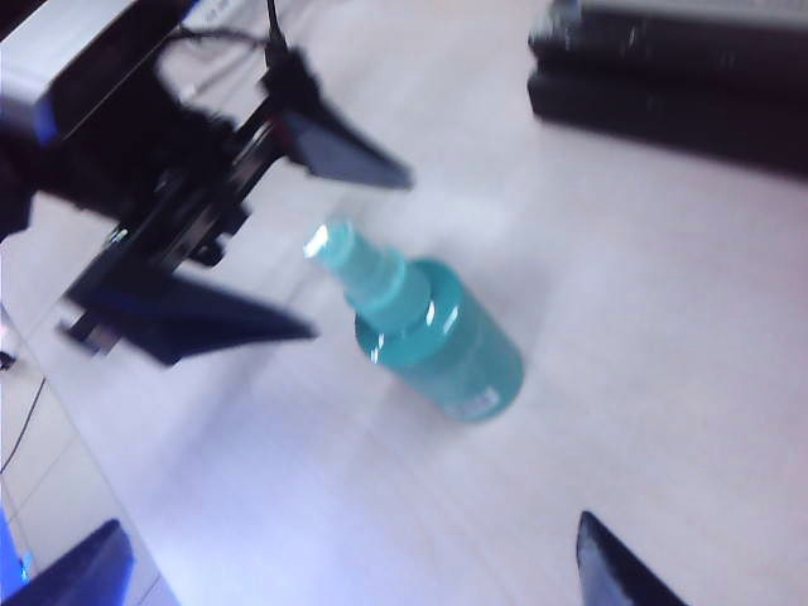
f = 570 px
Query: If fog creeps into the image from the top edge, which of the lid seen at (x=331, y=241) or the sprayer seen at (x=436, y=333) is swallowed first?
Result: the lid
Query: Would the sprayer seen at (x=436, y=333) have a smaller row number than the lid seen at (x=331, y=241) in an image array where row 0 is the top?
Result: no
